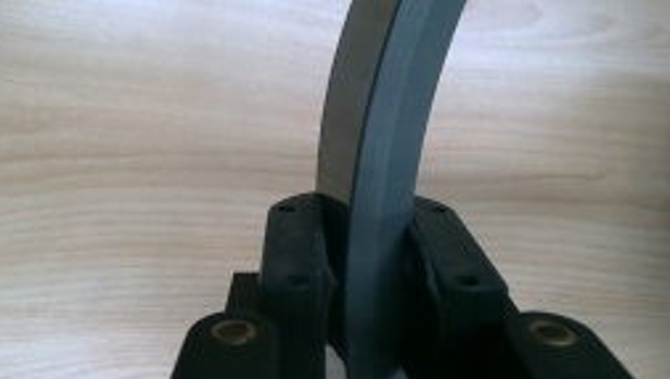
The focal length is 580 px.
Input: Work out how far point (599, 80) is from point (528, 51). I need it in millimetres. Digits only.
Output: 50
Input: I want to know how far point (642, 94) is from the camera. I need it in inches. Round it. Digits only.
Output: 14
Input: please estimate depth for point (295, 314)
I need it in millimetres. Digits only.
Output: 76
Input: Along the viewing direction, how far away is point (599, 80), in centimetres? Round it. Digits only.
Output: 36
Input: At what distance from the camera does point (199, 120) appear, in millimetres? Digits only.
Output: 296
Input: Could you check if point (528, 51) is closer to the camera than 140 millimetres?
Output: Nope
